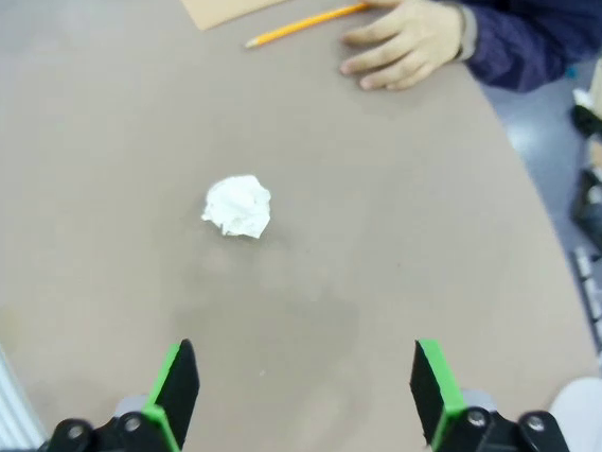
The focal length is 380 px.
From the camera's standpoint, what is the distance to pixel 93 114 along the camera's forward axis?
13.03 inches

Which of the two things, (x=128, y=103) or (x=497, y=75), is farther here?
(x=497, y=75)

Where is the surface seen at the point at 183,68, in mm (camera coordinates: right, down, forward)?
(-117, -158, 352)

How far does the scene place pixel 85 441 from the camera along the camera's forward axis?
0.075 m

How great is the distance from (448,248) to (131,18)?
1.368 ft

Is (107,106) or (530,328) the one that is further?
(530,328)

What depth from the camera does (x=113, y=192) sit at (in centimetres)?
32.4

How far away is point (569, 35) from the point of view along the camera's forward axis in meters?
0.366

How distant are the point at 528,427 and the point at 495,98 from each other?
1699 millimetres

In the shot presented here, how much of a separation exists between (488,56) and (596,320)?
1.672 meters

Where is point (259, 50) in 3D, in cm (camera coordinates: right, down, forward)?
(-4.4, -18.0, 36.7)

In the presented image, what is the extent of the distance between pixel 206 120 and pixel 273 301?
0.179 m

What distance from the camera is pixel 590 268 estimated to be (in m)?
1.441

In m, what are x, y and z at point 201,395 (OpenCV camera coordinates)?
(-0.089, 0.149, 0.311)

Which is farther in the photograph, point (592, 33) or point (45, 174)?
point (592, 33)

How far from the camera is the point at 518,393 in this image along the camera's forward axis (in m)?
0.358

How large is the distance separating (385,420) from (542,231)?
0.278 m

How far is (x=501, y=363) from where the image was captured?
36.0 cm

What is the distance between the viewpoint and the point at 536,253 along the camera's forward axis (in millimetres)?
385

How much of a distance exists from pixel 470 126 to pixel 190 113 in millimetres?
297

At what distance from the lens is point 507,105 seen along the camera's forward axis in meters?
1.465
